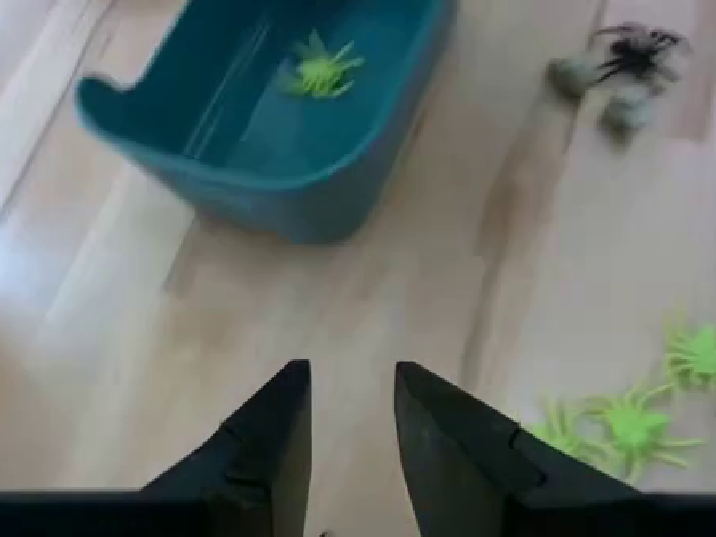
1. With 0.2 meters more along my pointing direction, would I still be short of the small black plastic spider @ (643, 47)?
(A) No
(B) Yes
(A)
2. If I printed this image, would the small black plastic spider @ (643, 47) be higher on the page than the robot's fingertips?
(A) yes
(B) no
(A)
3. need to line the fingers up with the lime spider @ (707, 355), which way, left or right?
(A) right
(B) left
(A)
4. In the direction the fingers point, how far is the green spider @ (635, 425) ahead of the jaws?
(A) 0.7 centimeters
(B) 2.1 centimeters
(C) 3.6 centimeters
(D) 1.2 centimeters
(C)
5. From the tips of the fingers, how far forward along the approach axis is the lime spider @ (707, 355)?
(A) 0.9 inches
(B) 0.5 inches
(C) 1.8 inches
(C)
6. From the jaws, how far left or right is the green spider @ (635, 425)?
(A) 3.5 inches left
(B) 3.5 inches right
(B)
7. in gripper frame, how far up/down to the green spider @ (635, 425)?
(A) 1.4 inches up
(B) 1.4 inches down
(B)
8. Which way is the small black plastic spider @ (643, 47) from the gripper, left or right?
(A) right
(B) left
(A)
